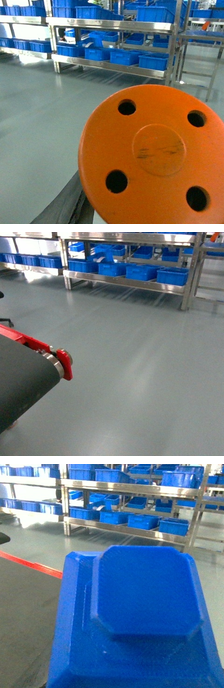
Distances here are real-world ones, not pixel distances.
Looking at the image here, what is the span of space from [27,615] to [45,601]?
60 mm

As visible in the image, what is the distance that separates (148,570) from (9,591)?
1.651 feet

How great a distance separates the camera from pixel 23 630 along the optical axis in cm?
36.4

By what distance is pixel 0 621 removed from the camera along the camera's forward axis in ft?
1.255

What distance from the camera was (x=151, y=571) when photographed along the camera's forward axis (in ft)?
0.204

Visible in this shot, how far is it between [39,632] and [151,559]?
35.7cm

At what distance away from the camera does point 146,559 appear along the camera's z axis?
0.207 ft

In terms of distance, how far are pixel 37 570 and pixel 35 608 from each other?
0.192 metres

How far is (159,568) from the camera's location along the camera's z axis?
0.206 ft

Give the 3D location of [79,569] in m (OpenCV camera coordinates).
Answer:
(-0.012, -0.002, 0.067)

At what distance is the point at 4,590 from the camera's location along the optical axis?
0.480m

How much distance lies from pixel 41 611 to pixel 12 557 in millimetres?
359

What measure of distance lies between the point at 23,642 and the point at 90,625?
333mm

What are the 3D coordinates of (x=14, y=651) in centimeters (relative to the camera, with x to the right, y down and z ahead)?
(-17.0, 13.2, 32.0)

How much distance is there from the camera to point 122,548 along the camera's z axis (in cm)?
6.4

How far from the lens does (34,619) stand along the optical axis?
39.4 cm

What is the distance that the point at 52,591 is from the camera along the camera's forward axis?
0.489 meters

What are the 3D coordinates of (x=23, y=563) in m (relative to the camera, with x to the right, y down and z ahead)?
(-0.304, -0.044, 0.636)
